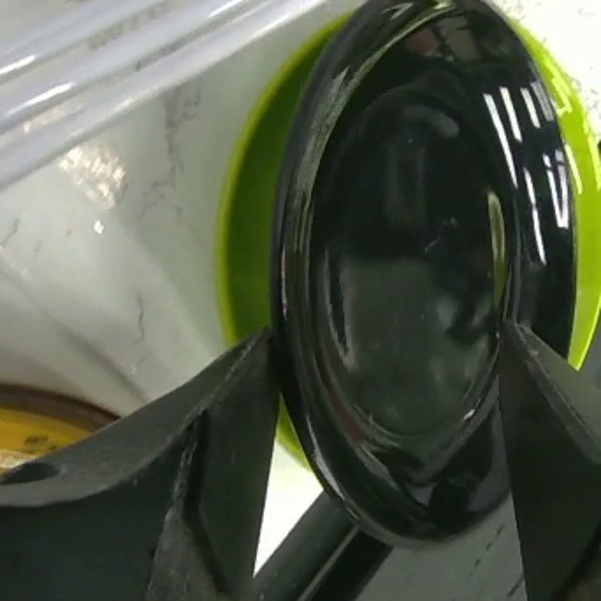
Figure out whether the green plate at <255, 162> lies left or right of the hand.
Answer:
left
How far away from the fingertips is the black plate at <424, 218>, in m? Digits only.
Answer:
0.053
